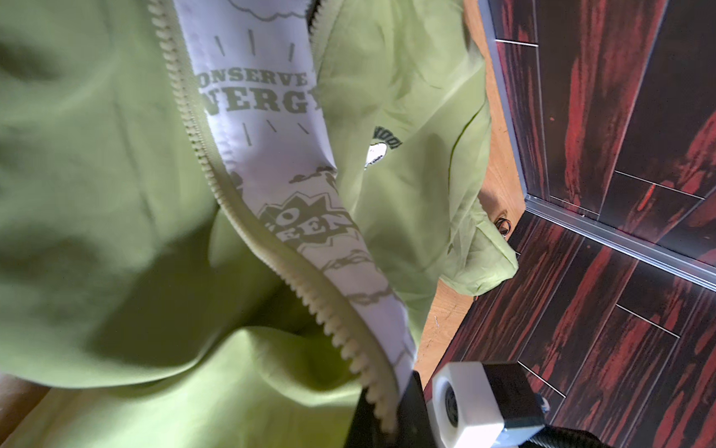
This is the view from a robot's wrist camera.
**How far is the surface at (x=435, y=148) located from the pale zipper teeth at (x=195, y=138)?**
about 216 mm

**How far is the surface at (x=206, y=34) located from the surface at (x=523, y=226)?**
about 820 mm

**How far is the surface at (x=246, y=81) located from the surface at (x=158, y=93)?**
about 34 mm

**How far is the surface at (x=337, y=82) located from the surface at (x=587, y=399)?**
about 782 mm

